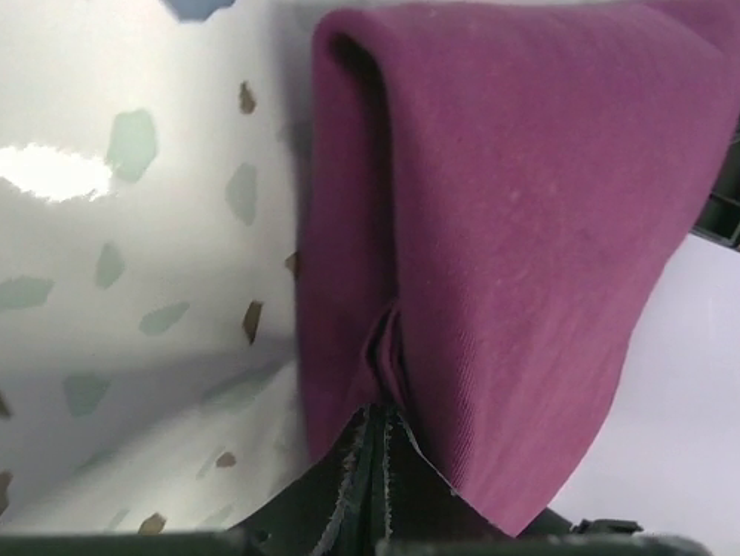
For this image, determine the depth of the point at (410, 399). 0.130 m.
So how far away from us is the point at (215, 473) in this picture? 0.157 m.
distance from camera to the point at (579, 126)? 0.134 m.
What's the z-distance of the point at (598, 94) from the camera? 0.140 m.
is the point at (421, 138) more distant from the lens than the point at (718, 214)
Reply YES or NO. NO.
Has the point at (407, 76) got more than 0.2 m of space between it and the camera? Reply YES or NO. NO.
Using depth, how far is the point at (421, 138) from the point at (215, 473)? 0.108 m.
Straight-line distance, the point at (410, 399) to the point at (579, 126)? 0.075 m.
